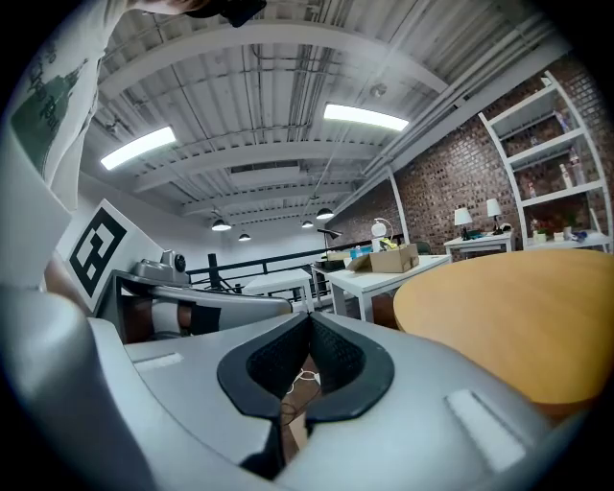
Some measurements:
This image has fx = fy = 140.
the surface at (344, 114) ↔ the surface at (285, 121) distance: 1.03 m
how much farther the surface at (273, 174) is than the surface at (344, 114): 1.40 m
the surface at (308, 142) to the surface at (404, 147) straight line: 1.90 m
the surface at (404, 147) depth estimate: 2.24 m
